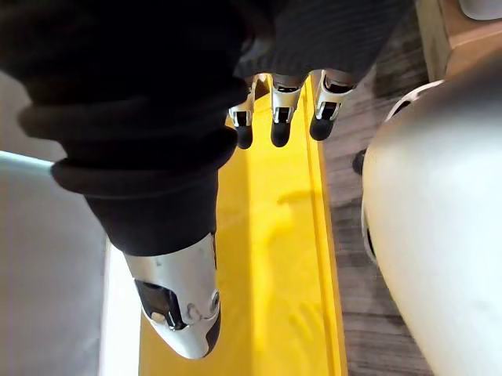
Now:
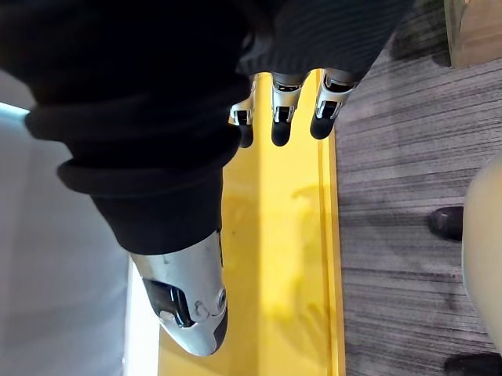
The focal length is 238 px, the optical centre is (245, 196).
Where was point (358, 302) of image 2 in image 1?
[360, 352]
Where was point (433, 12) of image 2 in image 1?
[412, 52]
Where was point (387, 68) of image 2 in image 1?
[371, 105]
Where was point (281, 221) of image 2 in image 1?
[276, 273]
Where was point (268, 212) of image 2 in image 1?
[261, 262]
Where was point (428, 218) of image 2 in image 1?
hidden
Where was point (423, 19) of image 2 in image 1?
[403, 58]
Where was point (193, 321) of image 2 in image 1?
on the gripper
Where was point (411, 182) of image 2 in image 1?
hidden
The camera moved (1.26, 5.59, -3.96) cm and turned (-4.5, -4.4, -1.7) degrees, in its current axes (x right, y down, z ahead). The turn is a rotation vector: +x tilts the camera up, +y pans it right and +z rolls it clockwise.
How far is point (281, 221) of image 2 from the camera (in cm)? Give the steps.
Match in image 1: (276, 273)
Lens distortion: small
Without the rotation = (276, 273) rotated by (4.5, 4.4, 1.7) degrees = (292, 255)
Disparity in y = 255 - 221 = 34 px
Pixels from centre = 255 - 196 = 59 px
Depth = (focal length * move down - pixels from centre * move ahead) / disparity = (238 * 5.59 - 59 * (-3.96)) / 34 = (1330.42 - (-233.64)) / 34 = 1564.06 / 34 = 46.0 cm
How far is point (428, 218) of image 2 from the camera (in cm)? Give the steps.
Match in image 1: hidden, so can't triangulate
Estimated depth ~ 51.0 cm
